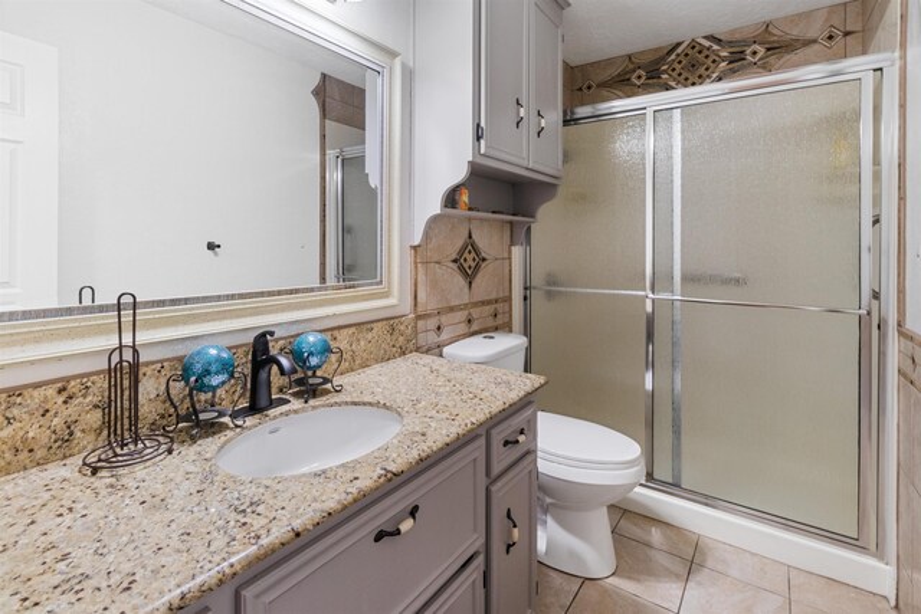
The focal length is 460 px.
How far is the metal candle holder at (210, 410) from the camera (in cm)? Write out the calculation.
Opposite edges: (165, 387), (247, 387)
Actual span: about 18.2 cm
Span in the image = 247 - 165 = 82 px
Distance = focal length * actual span / span in the image = 460 * 18.2 / 82 = 102.1 cm
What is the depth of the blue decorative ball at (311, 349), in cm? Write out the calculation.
Opposite edges: (290, 350), (332, 350)
Actual span: about 11.0 cm
Span in the image = 332 - 290 = 42 px
Distance = focal length * actual span / span in the image = 460 * 11.0 / 42 = 120.5 cm
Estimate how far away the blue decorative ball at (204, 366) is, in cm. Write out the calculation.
Opposite edges: (181, 369), (235, 369)
Actual span: about 11.2 cm
Span in the image = 235 - 181 = 54 px
Distance = focal length * actual span / span in the image = 460 * 11.2 / 54 = 95.4 cm
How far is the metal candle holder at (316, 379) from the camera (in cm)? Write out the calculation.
Opposite edges: (289, 390), (341, 349)
Actual span: about 18.0 cm
Span in the image = sqrt((341 - 289)^2 + (390 - 349)^2) = 66 px
Distance = focal length * actual span / span in the image = 460 * 18.0 / 66 = 125.5 cm
